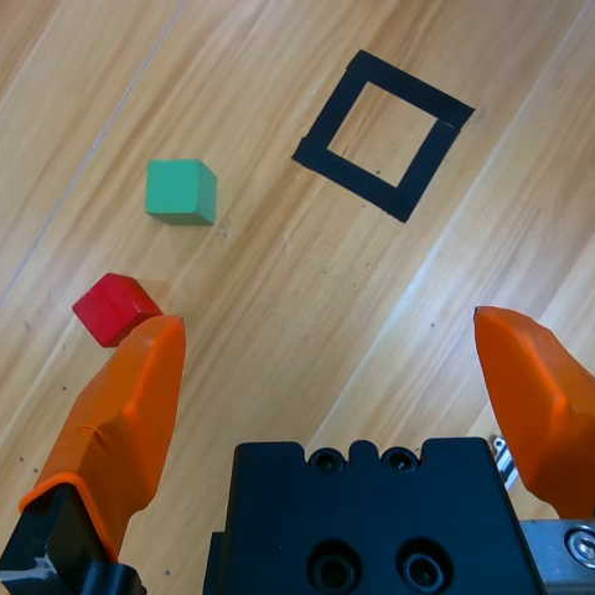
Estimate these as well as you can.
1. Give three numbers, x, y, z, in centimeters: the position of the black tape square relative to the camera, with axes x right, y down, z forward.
(6.4, -13.0, 37.6)
